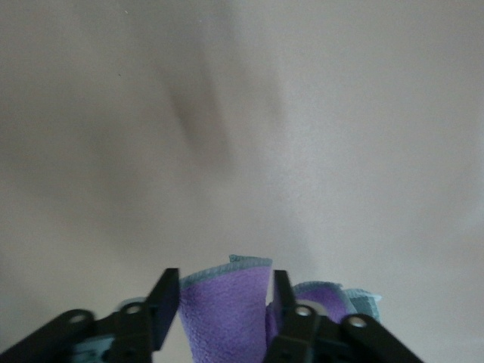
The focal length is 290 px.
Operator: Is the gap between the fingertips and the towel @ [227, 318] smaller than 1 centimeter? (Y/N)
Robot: N
